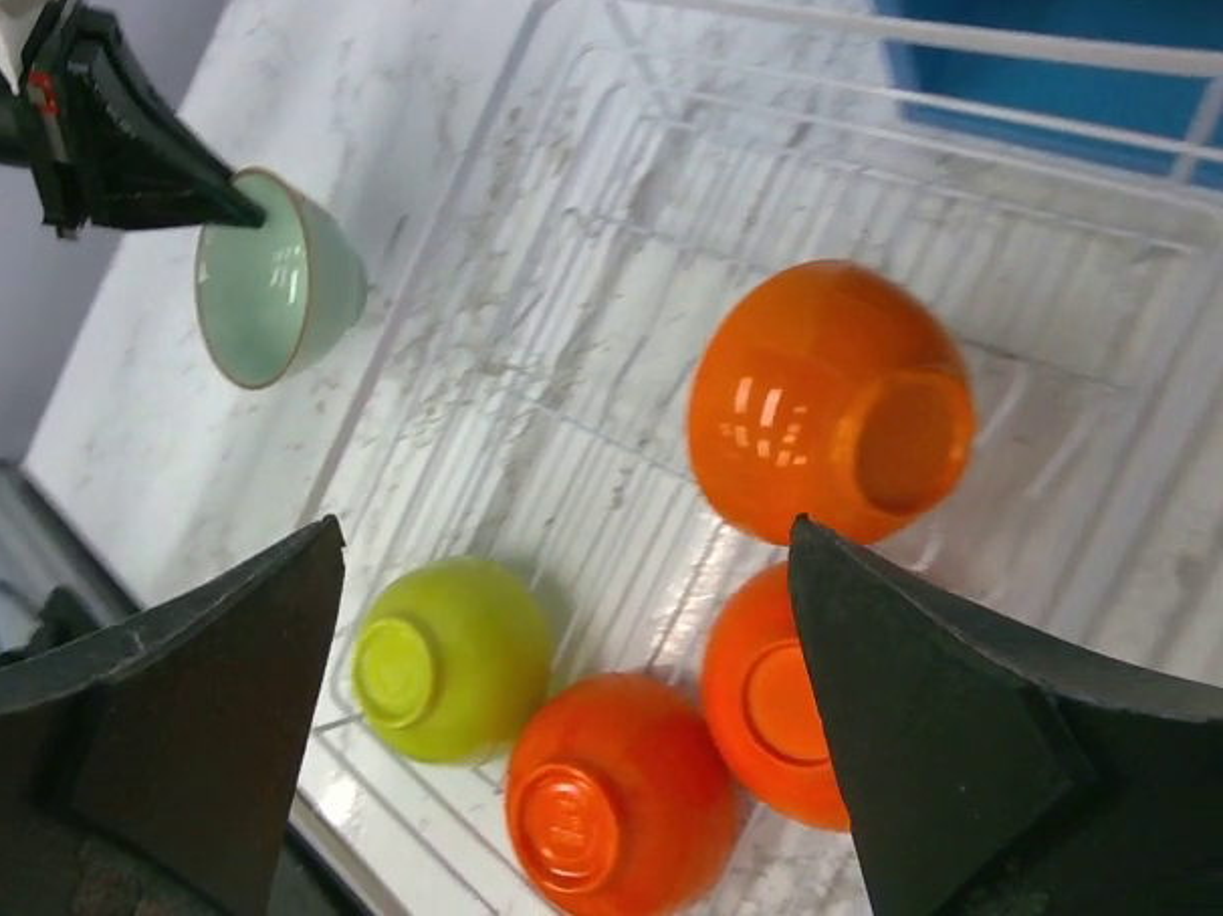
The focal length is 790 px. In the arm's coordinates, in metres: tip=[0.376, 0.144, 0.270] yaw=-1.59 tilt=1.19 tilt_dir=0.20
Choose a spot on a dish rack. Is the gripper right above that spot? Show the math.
Dish rack: at (673, 148)
Where the gripper would land: (835, 601)
Gap right in the picture ≈ -0.064 m
Gap up in the picture ≈ 0.258 m
Picture right, in the arm's axes = (cos(yaw), sin(yaw)) = (cos(-1.59), sin(-1.59)) = (-0.019, -1.000)
Picture up, in the arm's axes = (-sin(yaw), cos(yaw)) = (1.000, -0.019)
Move = gap right · picture right + gap up · picture up = -0.064 · (-0.019, -1.000) + 0.258 · (1.000, -0.019) = (0.259, 0.059) m
Goal = tip + move = (0.376, 0.144) + (0.259, 0.059) = (0.635, 0.203) m
Distance to move = √(0.259² + 0.059²) = 0.266 m
Lined up (within 0.02 m)? 0.266 ≥ 0.02, so no
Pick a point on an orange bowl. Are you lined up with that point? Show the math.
Orange bowl: at (620, 785)
Where the gripper would land: (835, 601)
Gap right in the picture ≈ -0.079 m
Gap up in the picture ≈ -0.074 m
Picture right, in the arm's axes = (cos(yaw), sin(yaw)) = (cos(-1.59), sin(-1.59)) = (-0.019, -1.000)
Picture up, in the arm's axes = (-sin(yaw), cos(yaw)) = (1.000, -0.019)
Move = gap right · picture right + gap up · picture up = -0.079 · (-0.019, -1.000) + (-0.074) · (1.000, -0.019) = (-0.072, 0.080) m
Goal = tip + move = (0.376, 0.144) + (-0.072, 0.080) = (0.304, 0.224) m
Distance to move = √((-0.072)² + 0.080²) = 0.108 m
Lined up (within 0.02 m)? 0.108 ≥ 0.02, so no
